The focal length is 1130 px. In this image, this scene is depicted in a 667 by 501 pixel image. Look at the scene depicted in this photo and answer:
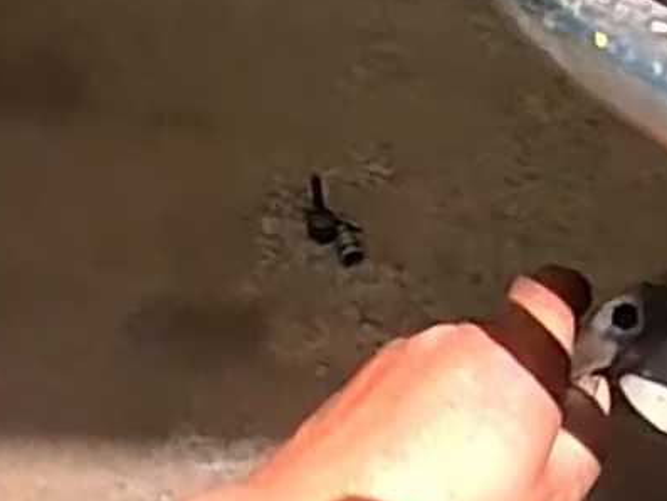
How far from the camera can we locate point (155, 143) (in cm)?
114.3

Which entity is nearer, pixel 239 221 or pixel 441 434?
pixel 441 434

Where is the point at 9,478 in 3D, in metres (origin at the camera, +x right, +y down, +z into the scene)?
(-0.247, 0.173, 0.866)

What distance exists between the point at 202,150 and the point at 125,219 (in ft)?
0.349

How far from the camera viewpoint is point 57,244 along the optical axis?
43.42 inches

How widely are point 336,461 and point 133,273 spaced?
0.816 m

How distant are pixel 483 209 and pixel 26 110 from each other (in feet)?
1.472

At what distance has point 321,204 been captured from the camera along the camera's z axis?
3.304 ft

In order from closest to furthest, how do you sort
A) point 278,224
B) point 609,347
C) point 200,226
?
point 609,347 < point 278,224 < point 200,226

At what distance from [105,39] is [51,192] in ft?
0.527

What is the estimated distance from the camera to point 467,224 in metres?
1.039

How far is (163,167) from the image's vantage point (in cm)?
114.5

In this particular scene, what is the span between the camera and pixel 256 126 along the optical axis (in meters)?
1.169

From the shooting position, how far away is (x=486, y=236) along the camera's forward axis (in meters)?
1.027

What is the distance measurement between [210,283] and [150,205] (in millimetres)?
99

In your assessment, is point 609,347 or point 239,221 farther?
point 239,221

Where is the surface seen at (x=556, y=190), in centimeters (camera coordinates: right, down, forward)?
(21.0, -5.6, 106.0)

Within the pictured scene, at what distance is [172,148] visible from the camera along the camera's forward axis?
1.149 m

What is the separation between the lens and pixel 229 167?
3.815 ft

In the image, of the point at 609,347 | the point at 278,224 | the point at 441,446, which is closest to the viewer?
the point at 441,446

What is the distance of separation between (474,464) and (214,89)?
0.878 m

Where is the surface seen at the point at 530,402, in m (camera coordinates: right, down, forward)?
(0.059, 0.045, 0.340)
